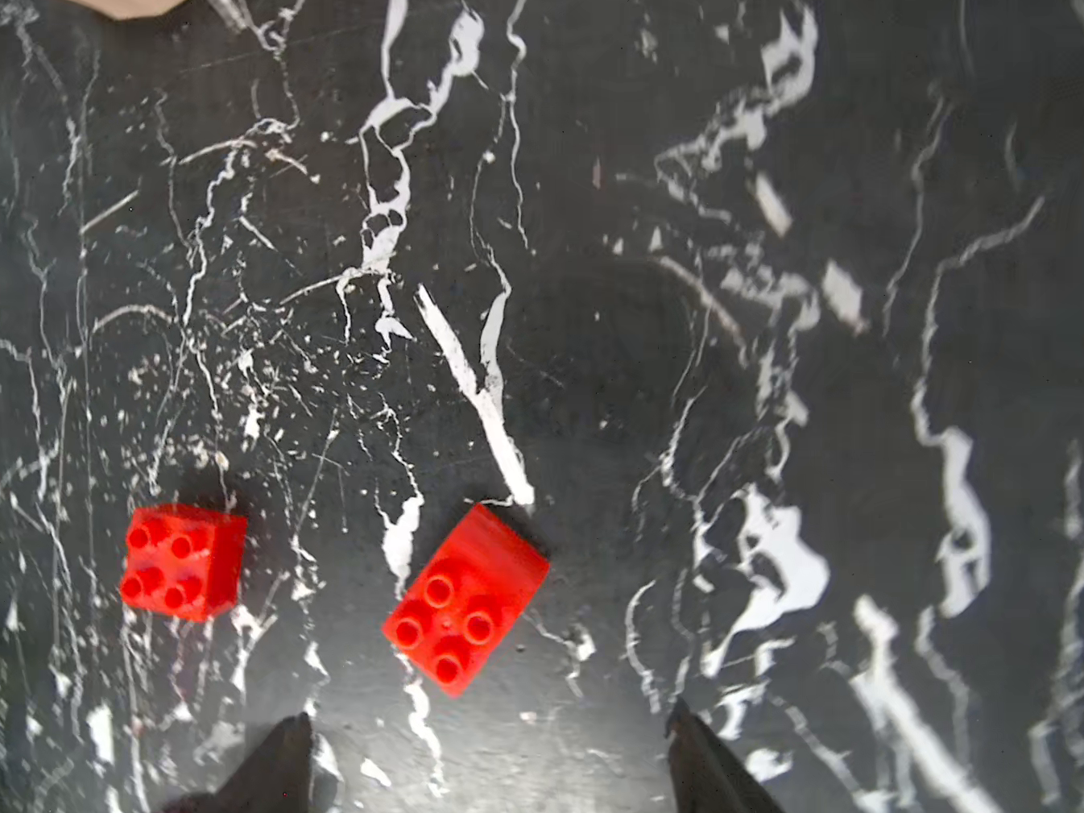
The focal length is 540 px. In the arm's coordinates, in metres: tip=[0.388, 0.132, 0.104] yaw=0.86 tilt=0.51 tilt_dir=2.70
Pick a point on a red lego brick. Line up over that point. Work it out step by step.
Red lego brick: at (474, 586)
Where the gripper would land: (535, 605)
Error right in the image ≈ -0.017 m
Error up in the image ≈ 0.009 m
Image right, in the arm's axes = (cos(yaw), sin(yaw)) = (cos(0.86), sin(0.86)) = (0.652, 0.758)
Image up, in the arm's axes = (-sin(yaw), cos(yaw)) = (-0.758, 0.652)
Move = error right × image right + error up × image up = -0.017 × (0.652, 0.758) + 0.009 × (-0.758, 0.652) = (-0.018, -0.007) m
New position = tip + move = (0.388, 0.132) + (-0.018, -0.007) = (0.370, 0.125) m
Length of the move = √((-0.018)² + (-0.007)²) = 0.019 m
Already lined up (within 0.02 m)? 0.019 < 0.02, so yes
